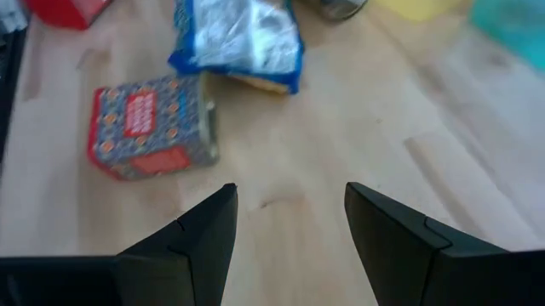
(1) Give the fingertip-relative position of the smoked paprika tin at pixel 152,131, gripper frame. [centimeters]
Solution: 9.2 centimeters left, 0.2 centimeters up, 8.5 centimeters forward.
(2) Lateral offset direction of the blue snack bag at pixel 239,42 relative to the TCP: left or right?
Solution: Left.
(3) What advance is still needed to bring the fingertips level with the blue snack bag at pixel 239,42 (centimeters)?
Solution: ~16.1 centimeters.
(4) Up or down in my own frame, to aim at the blue snack bag at pixel 239,42?
Solution: Up.
